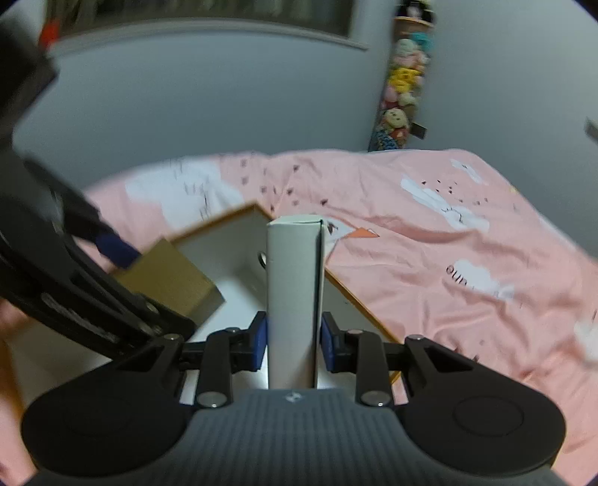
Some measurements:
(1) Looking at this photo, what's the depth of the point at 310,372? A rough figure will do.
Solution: 122 mm
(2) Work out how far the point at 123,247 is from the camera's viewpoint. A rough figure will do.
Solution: 164 mm
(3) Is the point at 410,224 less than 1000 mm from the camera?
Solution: Yes
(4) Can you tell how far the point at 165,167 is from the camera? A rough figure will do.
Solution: 380 mm
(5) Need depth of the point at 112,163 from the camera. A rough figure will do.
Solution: 1097 mm
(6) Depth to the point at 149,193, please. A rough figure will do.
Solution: 318 mm
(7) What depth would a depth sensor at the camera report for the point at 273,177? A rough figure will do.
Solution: 492 mm
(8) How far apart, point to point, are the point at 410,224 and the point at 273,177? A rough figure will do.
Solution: 266 mm
